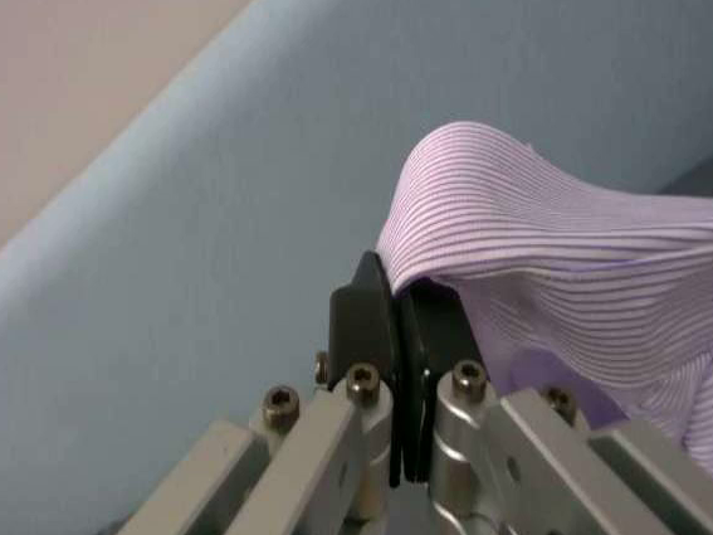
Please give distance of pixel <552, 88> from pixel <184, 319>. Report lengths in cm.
Around 51.9 cm.
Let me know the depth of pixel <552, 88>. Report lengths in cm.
Around 46.4 cm.
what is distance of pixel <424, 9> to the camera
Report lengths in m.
Around 0.412 m.
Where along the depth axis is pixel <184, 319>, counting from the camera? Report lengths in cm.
Around 56.9 cm.
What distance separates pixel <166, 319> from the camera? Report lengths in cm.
Around 56.4 cm.
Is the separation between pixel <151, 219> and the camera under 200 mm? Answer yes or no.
No.
